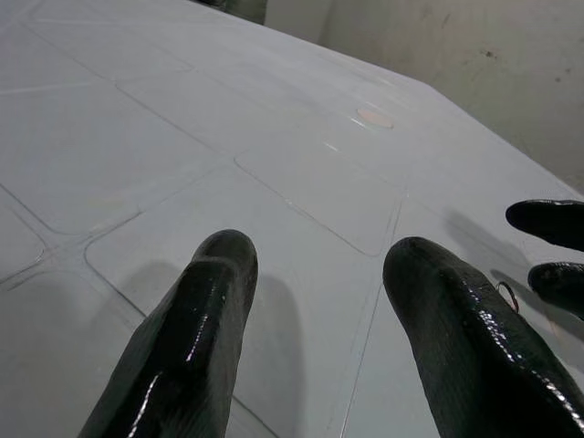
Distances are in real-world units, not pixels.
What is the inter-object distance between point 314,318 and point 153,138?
141mm

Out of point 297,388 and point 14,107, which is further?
point 14,107

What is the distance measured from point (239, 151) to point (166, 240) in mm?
103

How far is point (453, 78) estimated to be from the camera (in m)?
1.031

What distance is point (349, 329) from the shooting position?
142 millimetres

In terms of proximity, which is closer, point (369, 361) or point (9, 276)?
point (9, 276)

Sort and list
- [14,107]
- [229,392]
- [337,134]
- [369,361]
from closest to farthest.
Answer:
1. [229,392]
2. [369,361]
3. [14,107]
4. [337,134]

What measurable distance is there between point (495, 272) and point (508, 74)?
2.931 ft

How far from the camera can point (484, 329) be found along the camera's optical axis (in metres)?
0.062

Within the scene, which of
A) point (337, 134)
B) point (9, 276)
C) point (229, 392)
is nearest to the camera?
point (229, 392)

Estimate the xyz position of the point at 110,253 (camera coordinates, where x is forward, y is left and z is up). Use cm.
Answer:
(13.2, 6.7, -1.2)

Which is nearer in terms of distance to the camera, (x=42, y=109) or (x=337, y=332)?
(x=337, y=332)

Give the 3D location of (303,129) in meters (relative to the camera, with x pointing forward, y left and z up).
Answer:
(0.314, -0.004, 0.076)

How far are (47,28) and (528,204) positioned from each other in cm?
38.4

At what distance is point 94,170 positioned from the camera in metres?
0.167

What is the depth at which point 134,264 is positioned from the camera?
0.132 meters

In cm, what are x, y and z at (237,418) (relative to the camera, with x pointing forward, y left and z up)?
(10.0, 1.7, -5.4)

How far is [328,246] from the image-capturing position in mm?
184

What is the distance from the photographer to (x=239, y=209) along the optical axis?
0.183 m

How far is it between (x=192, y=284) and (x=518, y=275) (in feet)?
0.759

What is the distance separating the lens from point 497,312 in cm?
6.5

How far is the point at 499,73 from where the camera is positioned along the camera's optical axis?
0.932 m

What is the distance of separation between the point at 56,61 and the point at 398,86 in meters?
0.646
